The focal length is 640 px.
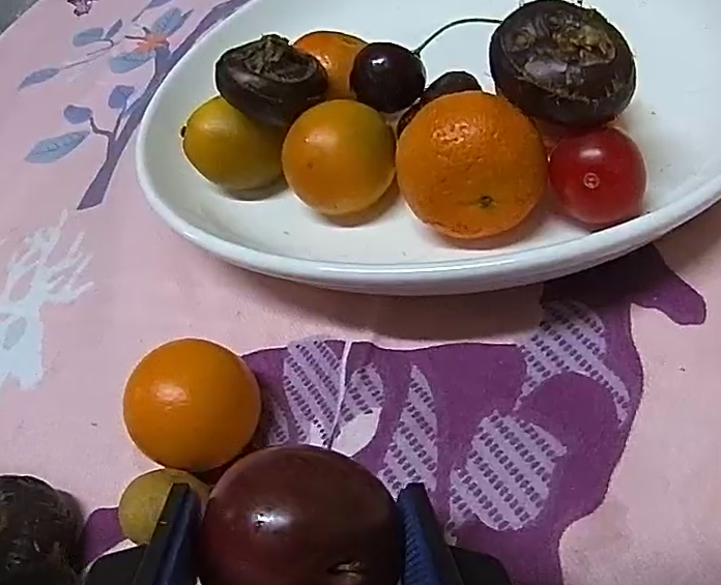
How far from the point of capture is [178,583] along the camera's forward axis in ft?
0.305

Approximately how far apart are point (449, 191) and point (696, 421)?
0.293ft

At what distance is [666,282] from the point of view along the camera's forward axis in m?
0.168

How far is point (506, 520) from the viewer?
0.462ft

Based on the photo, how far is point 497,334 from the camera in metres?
0.174

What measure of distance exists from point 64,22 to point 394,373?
518mm

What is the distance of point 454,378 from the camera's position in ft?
0.553

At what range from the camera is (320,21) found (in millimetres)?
311

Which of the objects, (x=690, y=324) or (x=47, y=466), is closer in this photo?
(x=690, y=324)

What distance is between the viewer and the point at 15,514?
160 mm

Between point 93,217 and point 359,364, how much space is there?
168 millimetres

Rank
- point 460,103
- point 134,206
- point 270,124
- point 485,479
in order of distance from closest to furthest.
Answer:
1. point 485,479
2. point 460,103
3. point 270,124
4. point 134,206

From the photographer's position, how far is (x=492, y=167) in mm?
166

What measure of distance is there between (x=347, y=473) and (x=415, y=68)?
0.149m

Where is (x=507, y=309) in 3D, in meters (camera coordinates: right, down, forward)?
(0.042, 0.004, 0.179)

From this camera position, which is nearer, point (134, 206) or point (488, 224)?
point (488, 224)

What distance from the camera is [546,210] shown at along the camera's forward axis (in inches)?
7.36

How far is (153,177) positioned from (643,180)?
0.163 metres

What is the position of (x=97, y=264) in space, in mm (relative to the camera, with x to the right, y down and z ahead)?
(-110, -13, 253)

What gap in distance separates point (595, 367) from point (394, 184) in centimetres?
9.5

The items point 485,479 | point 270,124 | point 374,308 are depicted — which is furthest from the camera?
point 270,124

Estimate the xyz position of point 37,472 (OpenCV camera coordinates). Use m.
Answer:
(-0.110, 0.061, 0.193)

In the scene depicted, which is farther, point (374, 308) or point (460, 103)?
point (374, 308)
